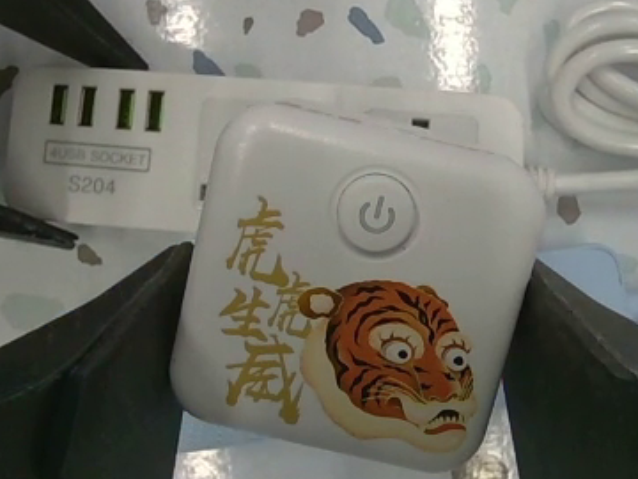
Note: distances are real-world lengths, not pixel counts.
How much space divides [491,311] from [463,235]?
0.045 ft

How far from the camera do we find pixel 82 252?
0.248 meters

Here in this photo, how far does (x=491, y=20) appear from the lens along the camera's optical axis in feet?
0.768

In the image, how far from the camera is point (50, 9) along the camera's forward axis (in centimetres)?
19.1

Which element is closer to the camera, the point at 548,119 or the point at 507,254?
the point at 507,254

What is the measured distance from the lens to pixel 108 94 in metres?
0.215

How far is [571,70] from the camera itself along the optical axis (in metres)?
0.211

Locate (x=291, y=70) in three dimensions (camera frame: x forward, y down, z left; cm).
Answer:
(24.1, -5.9, 1.0)

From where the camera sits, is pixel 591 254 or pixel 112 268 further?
pixel 112 268

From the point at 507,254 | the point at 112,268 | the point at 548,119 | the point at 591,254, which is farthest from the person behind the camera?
the point at 112,268

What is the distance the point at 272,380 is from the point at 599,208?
0.502 ft

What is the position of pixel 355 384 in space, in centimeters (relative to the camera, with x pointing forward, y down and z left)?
(11.9, 2.4, -0.6)

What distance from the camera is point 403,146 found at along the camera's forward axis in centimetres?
11.2

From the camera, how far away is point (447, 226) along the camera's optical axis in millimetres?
112

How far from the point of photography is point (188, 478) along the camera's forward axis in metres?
0.243

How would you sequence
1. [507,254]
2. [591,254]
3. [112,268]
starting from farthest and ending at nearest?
[112,268], [591,254], [507,254]

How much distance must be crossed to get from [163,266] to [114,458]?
1.60 inches

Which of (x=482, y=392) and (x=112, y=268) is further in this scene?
(x=112, y=268)

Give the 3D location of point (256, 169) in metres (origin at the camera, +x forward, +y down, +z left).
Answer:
(0.113, -0.011, 0.010)

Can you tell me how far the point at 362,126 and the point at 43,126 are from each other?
0.461 feet

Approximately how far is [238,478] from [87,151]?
0.118m

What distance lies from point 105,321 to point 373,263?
0.137 feet

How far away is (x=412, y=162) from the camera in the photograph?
111 millimetres
